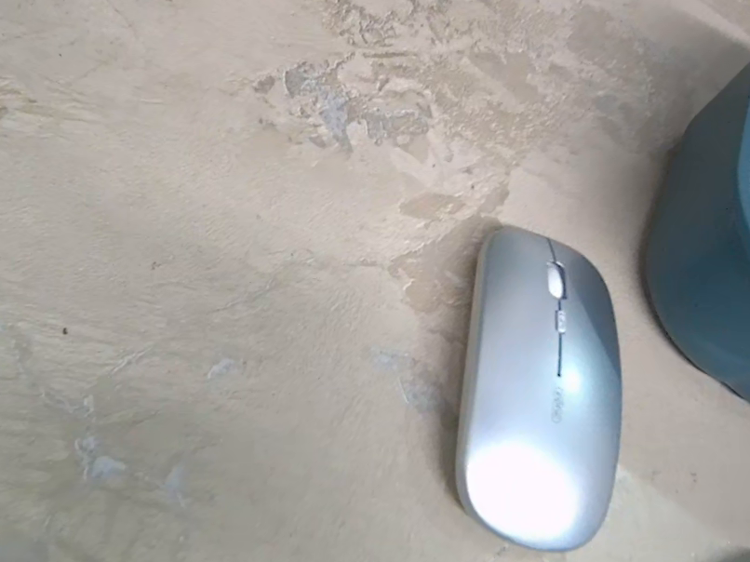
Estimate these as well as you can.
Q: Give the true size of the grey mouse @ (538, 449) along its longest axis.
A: About 10.3 cm
